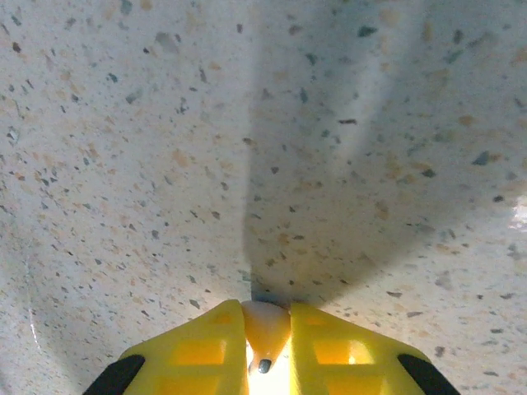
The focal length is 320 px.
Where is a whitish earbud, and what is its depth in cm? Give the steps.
Position in the image: (265, 323)
Edge pixels: (264, 302), (272, 365)
Size in the image = √((272 - 264)² + (365 - 302)²) = 64 px
Actual size ≈ 1.9 cm
Distance = focal length · actual size / size in the image = 320 · 1.9 / 64 = 9.5 cm
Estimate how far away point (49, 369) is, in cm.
19.9
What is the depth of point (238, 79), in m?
0.063
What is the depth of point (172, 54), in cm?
6.5
